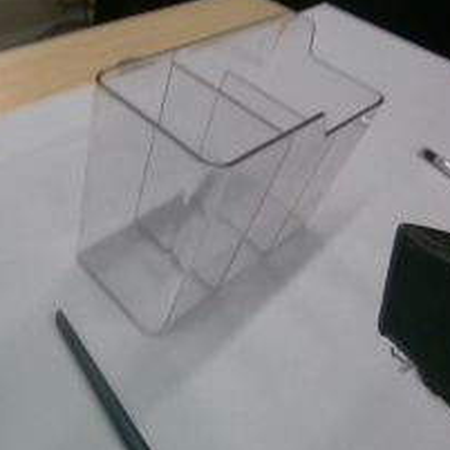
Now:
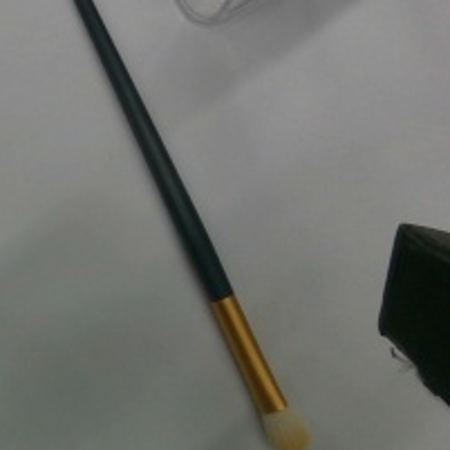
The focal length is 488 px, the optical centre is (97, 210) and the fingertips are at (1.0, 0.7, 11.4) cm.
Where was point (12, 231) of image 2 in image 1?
out of view
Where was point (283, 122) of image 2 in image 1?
[229, 404]
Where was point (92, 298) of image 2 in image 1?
out of view
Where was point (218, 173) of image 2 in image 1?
out of view
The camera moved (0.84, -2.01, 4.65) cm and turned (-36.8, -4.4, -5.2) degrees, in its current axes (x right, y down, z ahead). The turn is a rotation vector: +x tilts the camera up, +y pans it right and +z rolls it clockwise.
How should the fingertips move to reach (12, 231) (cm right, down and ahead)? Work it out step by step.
In image 1: out of view, so can't triangulate
Depth ≈ 14.5 cm
Right of the camera = (x - centre x) · depth / focal length = (12 - 97) · 14.5 / 488 = -2.5 cm
Down from the camera = (y - centre y) · depth / focal length = (231 - 210) · 14.5 / 488 = 0.6 cm
Offset = (right, down, depth) - fingertips = (-2.5, 0.6, 14.5) - (1.0, 0.7, 11.4) = (-3.5, -0.1, 3.1) cm
Between the fingers? no
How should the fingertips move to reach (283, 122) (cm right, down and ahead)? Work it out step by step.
In image 1: (229, 404)
Lens distortion: small, but the parallax is too slight for a reliable depth
Depth ≈ 15.7 cm
Right of the camera = (x - centre x) · depth / focal length = (283 - 97) · 15.7 / 488 = 6.0 cm
Down from the camera = (y - centre y) · depth / focal length = (122 - 210) · 15.7 / 488 = -2.8 cm
Offset = (right, down, depth) - fingertips = (6.0, -2.8, 15.7) - (1.0, 0.7, 11.4) = (5.0, -3.5, 4.3) cm
Between the fingers? no
